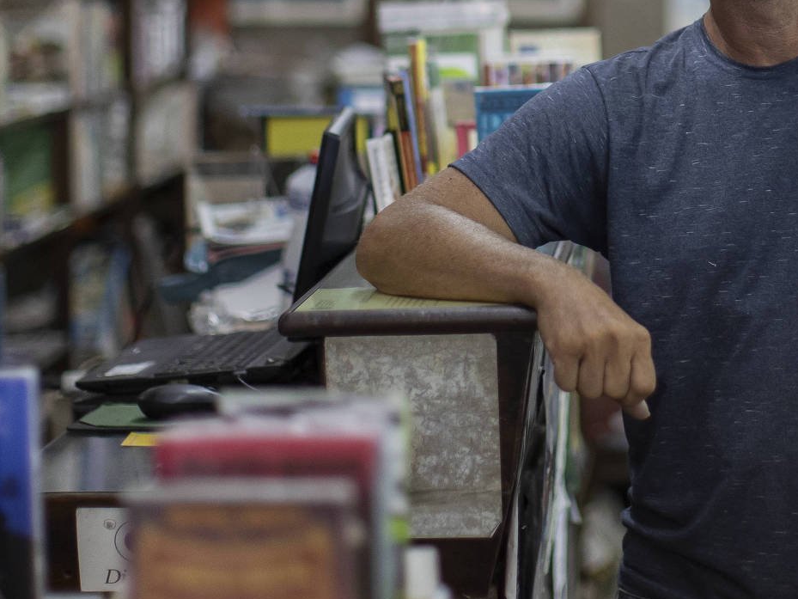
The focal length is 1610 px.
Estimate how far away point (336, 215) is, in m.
2.439
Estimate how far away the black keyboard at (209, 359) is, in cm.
234.2
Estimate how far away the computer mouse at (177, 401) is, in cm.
216.6
